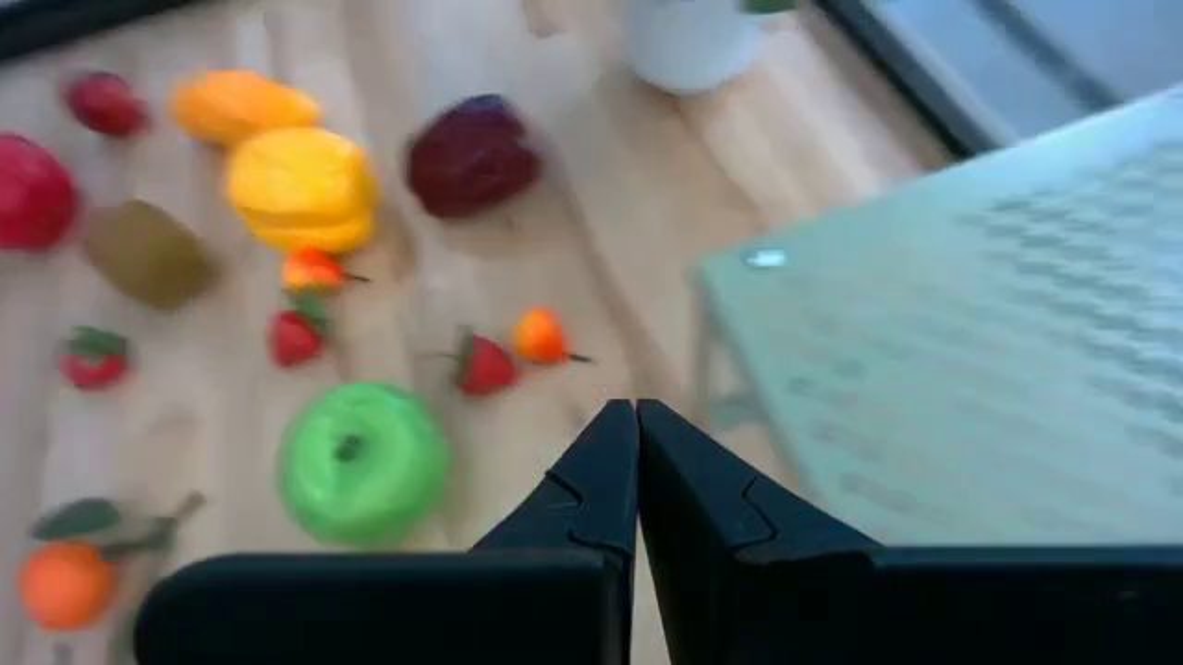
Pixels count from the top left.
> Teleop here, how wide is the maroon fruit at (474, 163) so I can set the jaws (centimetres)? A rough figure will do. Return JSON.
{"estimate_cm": 8}
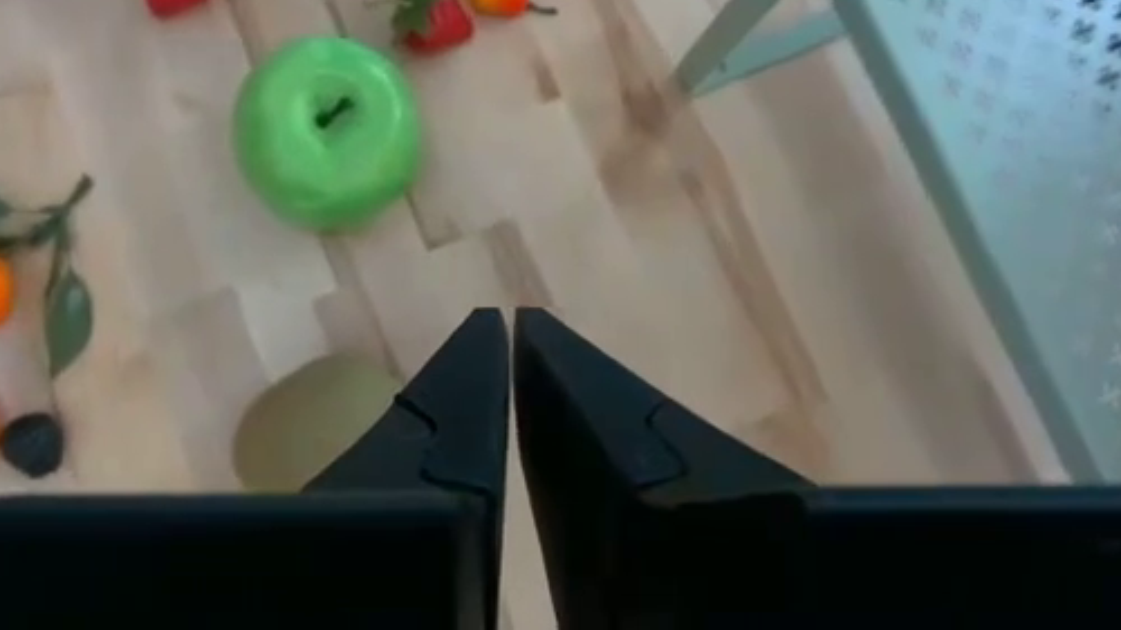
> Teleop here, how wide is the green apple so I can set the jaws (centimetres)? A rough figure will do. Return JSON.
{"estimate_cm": 7}
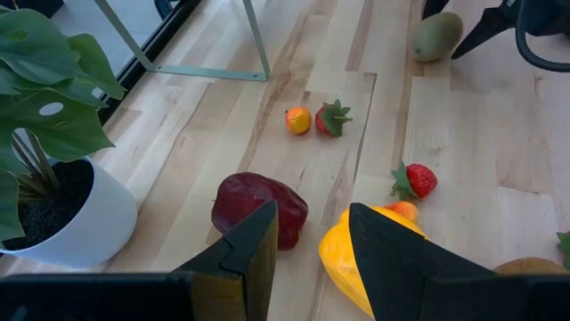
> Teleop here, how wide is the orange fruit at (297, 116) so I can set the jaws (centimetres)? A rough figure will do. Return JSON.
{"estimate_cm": 3}
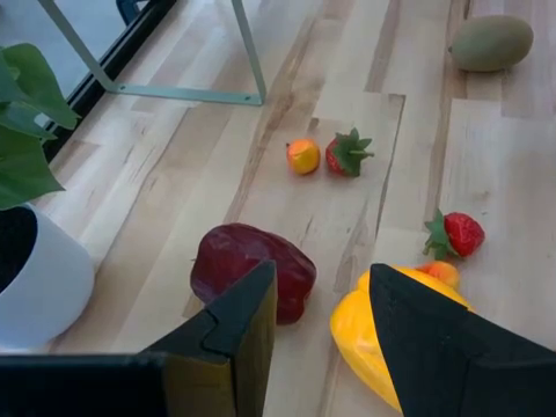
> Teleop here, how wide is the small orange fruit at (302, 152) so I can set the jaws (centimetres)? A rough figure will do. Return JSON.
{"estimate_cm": 3}
